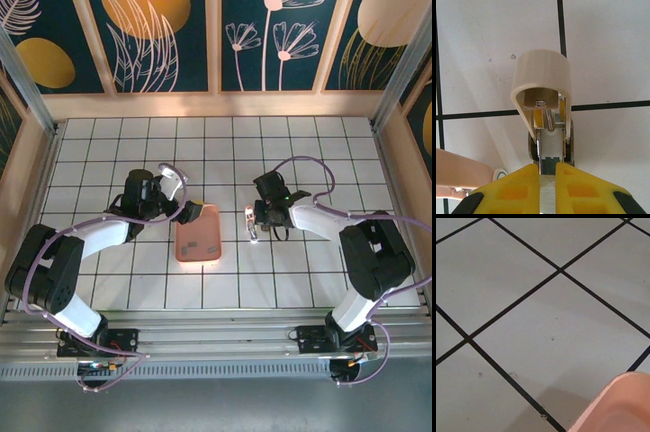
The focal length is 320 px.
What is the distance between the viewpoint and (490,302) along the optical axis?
0.848 ft

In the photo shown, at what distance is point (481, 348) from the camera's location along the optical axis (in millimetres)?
236

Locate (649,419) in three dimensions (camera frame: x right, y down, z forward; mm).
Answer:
(67, 59, 203)

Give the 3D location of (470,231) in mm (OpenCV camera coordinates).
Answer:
(-69, -88, 303)

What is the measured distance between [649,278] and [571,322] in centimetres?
8.7

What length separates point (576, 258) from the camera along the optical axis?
0.950ft

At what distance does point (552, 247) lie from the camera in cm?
29.6

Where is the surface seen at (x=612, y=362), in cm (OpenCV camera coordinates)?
(5.1, 2.7, 23.4)

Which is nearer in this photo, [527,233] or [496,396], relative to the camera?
[496,396]

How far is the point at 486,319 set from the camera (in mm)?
249

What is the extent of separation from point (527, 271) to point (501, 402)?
0.117 m

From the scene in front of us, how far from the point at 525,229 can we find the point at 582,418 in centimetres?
20.0

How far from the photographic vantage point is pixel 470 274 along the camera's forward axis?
0.274 metres

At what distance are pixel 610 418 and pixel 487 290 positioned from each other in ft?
0.450

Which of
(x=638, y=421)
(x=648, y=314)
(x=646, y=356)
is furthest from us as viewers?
(x=648, y=314)

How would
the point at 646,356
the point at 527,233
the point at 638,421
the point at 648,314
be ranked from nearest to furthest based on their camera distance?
the point at 638,421 < the point at 646,356 < the point at 648,314 < the point at 527,233

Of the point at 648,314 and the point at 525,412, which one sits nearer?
the point at 525,412

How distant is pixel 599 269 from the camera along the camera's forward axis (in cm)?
28.3

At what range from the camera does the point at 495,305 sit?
25.7cm

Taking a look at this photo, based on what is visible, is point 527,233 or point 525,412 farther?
point 527,233

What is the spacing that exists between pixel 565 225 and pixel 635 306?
112 mm

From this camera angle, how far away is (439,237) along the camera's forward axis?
29.6 centimetres

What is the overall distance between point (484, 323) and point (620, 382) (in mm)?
114
